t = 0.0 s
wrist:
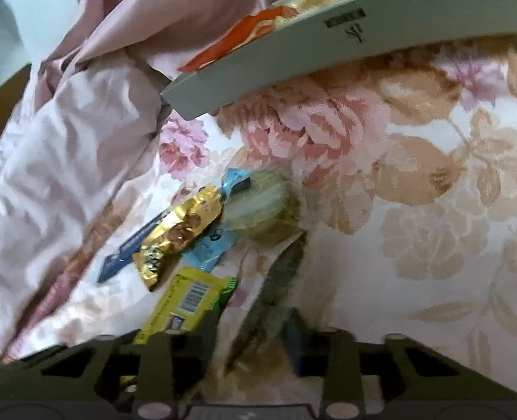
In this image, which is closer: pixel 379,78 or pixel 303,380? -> pixel 303,380
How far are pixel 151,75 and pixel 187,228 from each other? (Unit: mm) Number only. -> 316
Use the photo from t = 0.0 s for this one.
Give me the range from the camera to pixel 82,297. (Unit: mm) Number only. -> 286
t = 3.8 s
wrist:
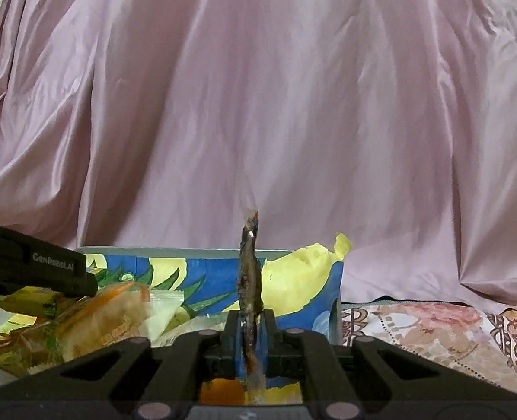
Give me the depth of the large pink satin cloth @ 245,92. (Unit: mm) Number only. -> 438
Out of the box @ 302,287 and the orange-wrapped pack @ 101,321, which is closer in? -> orange-wrapped pack
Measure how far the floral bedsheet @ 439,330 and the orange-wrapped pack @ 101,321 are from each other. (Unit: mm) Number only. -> 255
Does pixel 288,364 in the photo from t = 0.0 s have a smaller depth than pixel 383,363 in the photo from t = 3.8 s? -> no
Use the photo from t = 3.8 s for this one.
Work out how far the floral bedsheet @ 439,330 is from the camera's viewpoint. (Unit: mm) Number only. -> 213
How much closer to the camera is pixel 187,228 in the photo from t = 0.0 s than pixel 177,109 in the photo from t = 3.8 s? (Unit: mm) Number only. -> 252
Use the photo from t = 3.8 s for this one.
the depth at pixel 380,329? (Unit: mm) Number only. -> 228
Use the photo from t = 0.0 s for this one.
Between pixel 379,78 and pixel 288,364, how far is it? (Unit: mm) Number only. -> 178
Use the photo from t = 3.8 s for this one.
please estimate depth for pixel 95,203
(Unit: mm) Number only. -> 442
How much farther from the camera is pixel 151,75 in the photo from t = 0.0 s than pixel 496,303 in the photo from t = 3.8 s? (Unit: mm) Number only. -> 104
